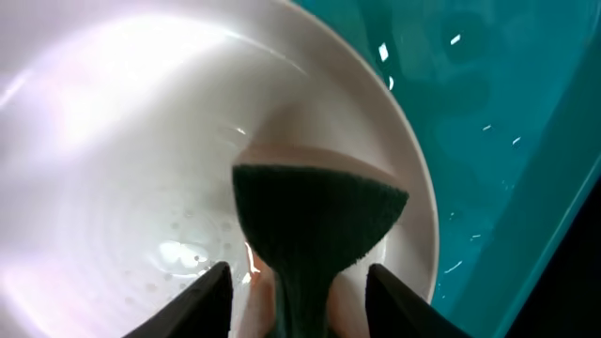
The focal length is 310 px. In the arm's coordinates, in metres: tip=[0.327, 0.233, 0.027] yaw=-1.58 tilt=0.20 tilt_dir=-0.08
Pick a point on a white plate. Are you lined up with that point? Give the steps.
White plate: pixel (146, 83)
Spot straight below the gripper: (296, 239)
Offset right in the image ≈ -0.054 m
Offset up in the image ≈ 0.061 m
Image right, in the arm's axes = (cos(yaw), sin(yaw)) = (cos(-1.58), sin(-1.58)) = (-0.009, -1.000)
Image up, in the arm's axes = (-sin(yaw), cos(yaw)) = (1.000, -0.009)
Move = offset right × image right + offset up × image up = -0.054 × (-0.009, -1.000) + 0.061 × (1.000, -0.009) = (0.061, 0.053) m
Goal = tip + move = (0.327, 0.233) + (0.061, 0.053) = (0.388, 0.286) m
Length of the move = √(0.061² + 0.053²) = 0.081 m
Lined up (within 0.02 m)? 0.081 ≥ 0.02, so no
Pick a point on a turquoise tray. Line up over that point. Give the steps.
Turquoise tray: pixel (486, 64)
Spot straight below the gripper: (296, 239)
Offset right in the image ≈ 0.068 m
Offset up in the image ≈ 0.068 m
Image right, in the arm's axes = (cos(yaw), sin(yaw)) = (cos(-1.58), sin(-1.58)) = (-0.009, -1.000)
Image up, in the arm's axes = (-sin(yaw), cos(yaw)) = (1.000, -0.009)
Move = offset right × image right + offset up × image up = 0.068 × (-0.009, -1.000) + 0.068 × (1.000, -0.009) = (0.067, -0.069) m
Goal = tip + move = (0.327, 0.233) + (0.067, -0.069) = (0.394, 0.164) m
Length of the move = √(0.067² + (-0.069)²) = 0.096 m
Lined up before moving (within 0.02 m)? 0.096 ≥ 0.02, so no
